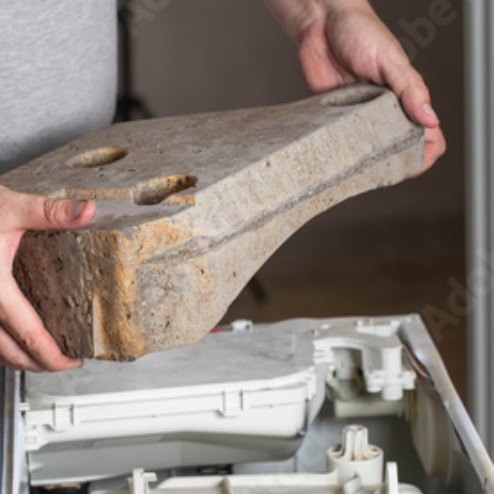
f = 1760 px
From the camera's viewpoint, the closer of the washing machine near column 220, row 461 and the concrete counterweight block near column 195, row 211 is the concrete counterweight block.
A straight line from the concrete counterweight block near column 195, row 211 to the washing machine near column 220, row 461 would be 35.5 cm long.
